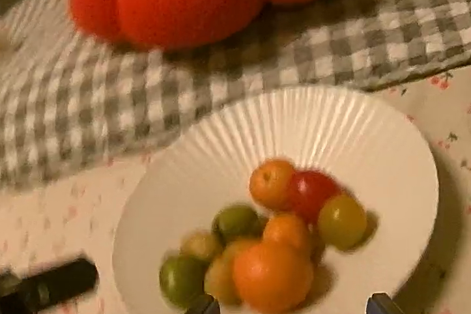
[request] Can you estimate how wide the olive-green fruit actually is? Give it in millimeters.
[reply] 30 mm.
[request] what's the real distance the large orange near (272, 277) to the olive-green fruit near (342, 220)
(1) 54 mm
(2) 76 mm
[reply] 1
[request] What's the distance to the olive-green fruit from the camera position?
(1) 532 mm
(2) 268 mm
(3) 1053 mm
[reply] 2
